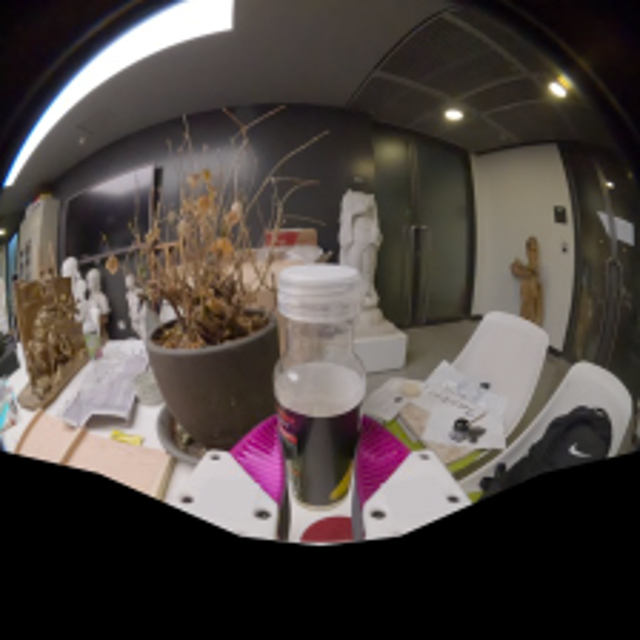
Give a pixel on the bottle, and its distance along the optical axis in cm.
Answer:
[321,387], 9.4 cm

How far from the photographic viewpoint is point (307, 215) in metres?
2.392

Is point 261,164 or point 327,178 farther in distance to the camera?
point 327,178

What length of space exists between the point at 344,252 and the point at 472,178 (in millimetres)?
2666

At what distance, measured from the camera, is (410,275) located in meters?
2.955

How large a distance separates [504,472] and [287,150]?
2.881 meters

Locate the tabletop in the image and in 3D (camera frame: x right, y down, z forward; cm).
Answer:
[147,421], at (-37.4, 22.0, 40.1)

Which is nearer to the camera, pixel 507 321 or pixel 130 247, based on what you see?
pixel 507 321

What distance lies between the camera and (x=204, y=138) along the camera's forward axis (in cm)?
184.9

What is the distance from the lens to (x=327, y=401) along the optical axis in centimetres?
9.4

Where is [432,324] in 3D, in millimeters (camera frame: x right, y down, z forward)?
(1558, 79, 3259)

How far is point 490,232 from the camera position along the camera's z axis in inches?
111.76

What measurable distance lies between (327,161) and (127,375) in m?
2.579

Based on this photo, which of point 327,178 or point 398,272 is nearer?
point 327,178

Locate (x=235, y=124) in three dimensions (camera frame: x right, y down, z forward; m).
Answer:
(-0.901, -2.038, 1.884)

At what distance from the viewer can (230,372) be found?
0.301m

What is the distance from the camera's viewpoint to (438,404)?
86.2 centimetres

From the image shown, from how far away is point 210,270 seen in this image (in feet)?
1.115

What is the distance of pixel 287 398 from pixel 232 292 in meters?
0.281
